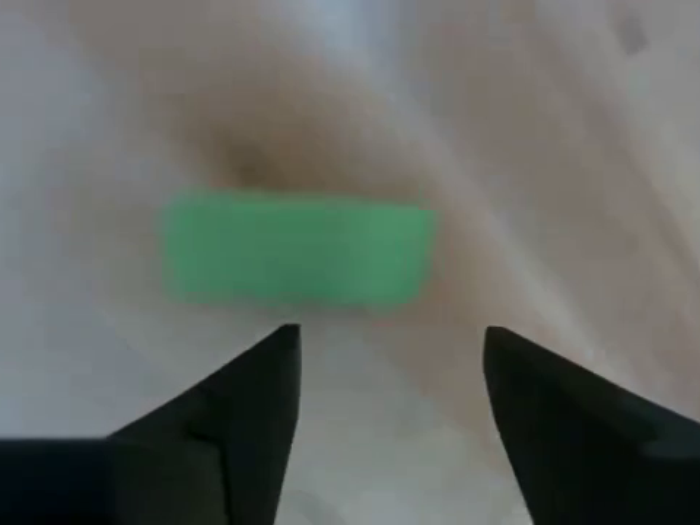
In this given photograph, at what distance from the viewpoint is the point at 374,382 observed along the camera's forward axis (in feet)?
0.40

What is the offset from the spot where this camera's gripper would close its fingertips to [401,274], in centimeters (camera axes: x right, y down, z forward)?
(0.2, -1.6, 0.3)

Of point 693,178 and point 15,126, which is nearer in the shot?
point 15,126

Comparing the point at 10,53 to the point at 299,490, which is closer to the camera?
the point at 10,53

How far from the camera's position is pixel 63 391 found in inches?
4.32

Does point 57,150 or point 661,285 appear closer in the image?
point 57,150

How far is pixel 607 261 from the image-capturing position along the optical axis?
0.403 ft

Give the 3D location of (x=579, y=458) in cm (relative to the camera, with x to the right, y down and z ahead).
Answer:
(3.3, 2.9, 6.8)

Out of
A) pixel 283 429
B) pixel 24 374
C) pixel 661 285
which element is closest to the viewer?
pixel 283 429

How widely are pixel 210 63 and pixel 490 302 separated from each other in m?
0.09

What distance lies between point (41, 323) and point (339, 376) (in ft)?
0.23

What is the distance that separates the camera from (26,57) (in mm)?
90

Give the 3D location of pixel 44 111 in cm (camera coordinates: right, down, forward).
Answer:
(-6.1, -3.0, 9.3)

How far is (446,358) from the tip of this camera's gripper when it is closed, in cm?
2.1

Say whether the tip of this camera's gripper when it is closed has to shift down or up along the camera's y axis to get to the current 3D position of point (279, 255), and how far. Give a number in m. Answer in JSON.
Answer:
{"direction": "up", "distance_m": 0.020}

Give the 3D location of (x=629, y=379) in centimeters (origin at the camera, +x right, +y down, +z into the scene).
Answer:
(8.0, 3.4, 13.5)

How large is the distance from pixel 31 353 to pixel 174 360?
0.03 m

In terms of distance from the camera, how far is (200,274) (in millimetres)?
103

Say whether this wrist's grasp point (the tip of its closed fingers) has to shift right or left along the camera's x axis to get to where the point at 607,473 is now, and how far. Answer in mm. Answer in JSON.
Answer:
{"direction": "right", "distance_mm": 24}

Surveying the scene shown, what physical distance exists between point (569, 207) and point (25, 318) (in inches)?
5.10

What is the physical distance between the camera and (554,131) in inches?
4.36

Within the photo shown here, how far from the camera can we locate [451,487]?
0.14 m

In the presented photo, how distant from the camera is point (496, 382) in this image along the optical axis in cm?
9.6

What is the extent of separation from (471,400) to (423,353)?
0.02m

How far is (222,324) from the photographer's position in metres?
0.11

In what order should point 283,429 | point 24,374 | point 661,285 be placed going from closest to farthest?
point 283,429 → point 24,374 → point 661,285

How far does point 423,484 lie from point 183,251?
0.09 meters
